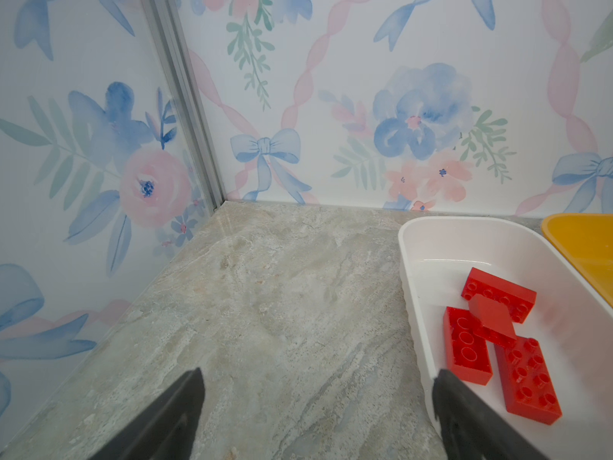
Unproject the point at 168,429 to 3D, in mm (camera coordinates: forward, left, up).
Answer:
(73, 39, -53)

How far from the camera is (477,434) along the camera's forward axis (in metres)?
0.065

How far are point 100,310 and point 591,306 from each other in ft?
1.831

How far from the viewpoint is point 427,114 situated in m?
0.411

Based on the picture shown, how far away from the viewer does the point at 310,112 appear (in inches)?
17.87

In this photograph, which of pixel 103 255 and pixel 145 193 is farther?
pixel 145 193

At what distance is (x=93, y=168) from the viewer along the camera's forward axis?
0.344 m

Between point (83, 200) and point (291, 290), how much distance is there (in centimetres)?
28.1

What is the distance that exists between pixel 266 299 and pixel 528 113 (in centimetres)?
46.4

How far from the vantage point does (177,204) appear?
493 mm

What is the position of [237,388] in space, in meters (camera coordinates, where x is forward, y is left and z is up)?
(0.250, 0.066, -0.144)

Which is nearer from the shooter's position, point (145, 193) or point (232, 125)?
point (145, 193)

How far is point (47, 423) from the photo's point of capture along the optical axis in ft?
0.802

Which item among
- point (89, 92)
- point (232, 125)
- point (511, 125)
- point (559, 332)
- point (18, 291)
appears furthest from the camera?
point (232, 125)

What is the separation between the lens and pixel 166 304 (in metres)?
0.343

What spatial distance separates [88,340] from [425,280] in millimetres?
450

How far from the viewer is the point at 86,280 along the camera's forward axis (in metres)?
0.344

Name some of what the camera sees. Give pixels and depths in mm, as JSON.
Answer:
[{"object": "white tub", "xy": [413, 246], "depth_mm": 347}, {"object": "sorted red bricks", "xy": [497, 318], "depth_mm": 238}]
